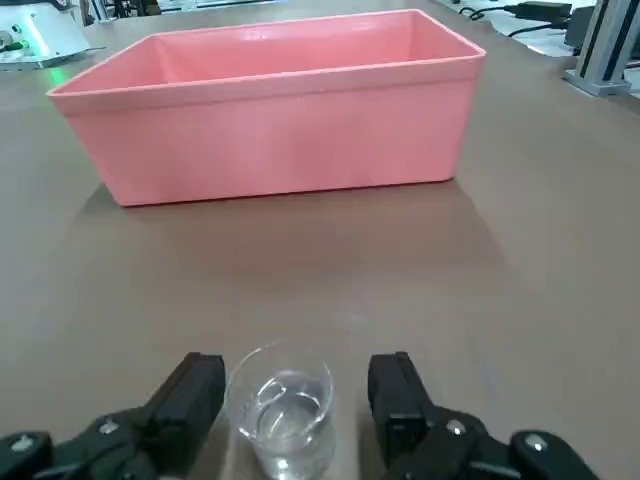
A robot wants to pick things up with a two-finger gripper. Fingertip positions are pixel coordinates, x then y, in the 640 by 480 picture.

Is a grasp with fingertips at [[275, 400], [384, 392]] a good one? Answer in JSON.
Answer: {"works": true}

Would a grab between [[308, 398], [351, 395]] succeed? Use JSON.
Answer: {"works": true}

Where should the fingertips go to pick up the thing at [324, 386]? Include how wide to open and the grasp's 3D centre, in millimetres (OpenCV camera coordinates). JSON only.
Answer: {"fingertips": [[300, 396], [357, 396]], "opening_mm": 27, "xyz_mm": [3, 71, 180]}

